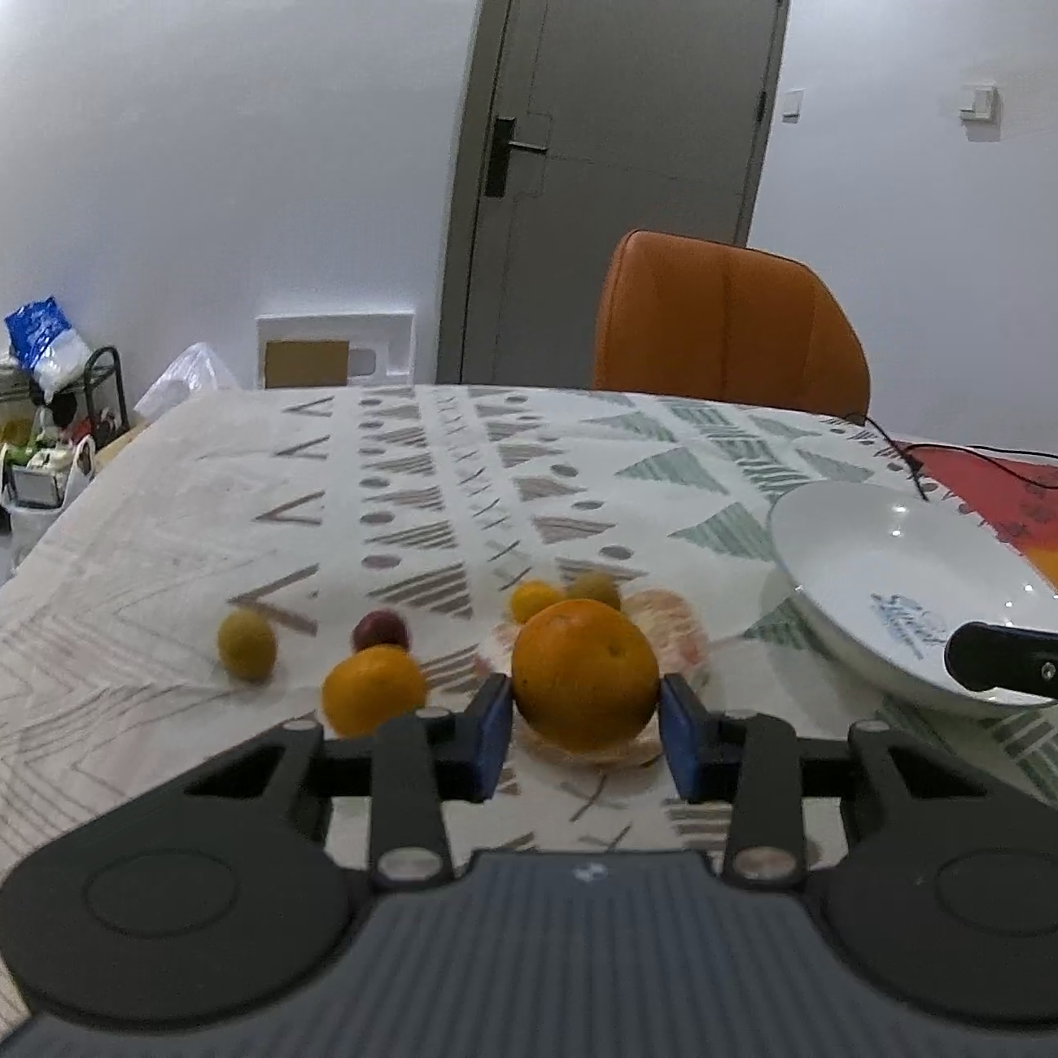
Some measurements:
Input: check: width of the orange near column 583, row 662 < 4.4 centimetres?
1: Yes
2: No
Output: 1
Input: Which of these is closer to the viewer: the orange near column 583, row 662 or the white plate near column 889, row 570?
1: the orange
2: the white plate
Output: 1
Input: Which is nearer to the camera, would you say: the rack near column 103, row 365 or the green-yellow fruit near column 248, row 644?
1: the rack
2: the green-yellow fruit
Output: 2
